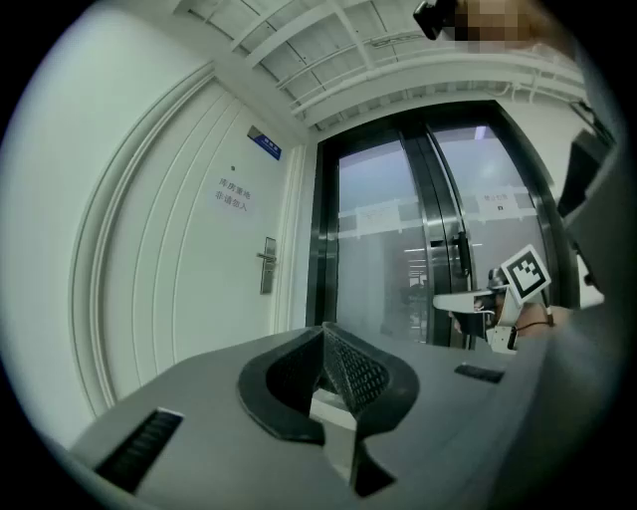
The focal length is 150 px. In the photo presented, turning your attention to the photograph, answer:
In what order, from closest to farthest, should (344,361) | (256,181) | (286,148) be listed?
(344,361)
(256,181)
(286,148)

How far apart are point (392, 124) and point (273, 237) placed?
1.505 meters

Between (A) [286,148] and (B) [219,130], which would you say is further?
(A) [286,148]

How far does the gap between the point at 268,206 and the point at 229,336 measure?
76.5 centimetres

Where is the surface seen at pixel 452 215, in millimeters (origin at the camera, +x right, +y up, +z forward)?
(842, 237, 764)

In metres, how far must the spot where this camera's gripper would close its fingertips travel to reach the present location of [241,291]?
0.736

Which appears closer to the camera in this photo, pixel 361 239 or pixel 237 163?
pixel 237 163

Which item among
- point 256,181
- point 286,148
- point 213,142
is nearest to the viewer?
point 213,142

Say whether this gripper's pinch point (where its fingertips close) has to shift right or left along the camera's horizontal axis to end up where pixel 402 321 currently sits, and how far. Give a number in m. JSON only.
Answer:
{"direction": "right", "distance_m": 0.511}

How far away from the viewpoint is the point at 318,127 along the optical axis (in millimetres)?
1498

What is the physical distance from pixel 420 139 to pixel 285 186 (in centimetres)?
121.1

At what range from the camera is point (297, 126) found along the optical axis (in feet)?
3.801

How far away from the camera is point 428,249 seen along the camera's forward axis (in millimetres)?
794

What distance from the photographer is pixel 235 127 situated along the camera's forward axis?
68.0 cm

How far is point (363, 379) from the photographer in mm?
65

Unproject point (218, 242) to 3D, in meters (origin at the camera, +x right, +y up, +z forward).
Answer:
(-0.482, 0.047, 0.626)

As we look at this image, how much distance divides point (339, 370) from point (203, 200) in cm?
79.8

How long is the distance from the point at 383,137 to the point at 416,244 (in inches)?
43.84

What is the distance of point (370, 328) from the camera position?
0.937 metres

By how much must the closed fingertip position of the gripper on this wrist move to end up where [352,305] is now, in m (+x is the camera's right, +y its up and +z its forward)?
(0.225, -0.331, 0.934)

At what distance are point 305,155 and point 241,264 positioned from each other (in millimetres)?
1073

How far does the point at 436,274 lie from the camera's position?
0.764m

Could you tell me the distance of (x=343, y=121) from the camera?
135.7 centimetres

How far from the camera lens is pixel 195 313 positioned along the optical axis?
49.7 centimetres

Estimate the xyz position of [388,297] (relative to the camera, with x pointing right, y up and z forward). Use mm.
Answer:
(449, -297, 921)

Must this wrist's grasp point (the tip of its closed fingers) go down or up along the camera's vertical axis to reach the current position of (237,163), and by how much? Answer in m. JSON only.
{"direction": "up", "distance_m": 0.558}

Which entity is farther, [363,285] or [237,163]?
[363,285]
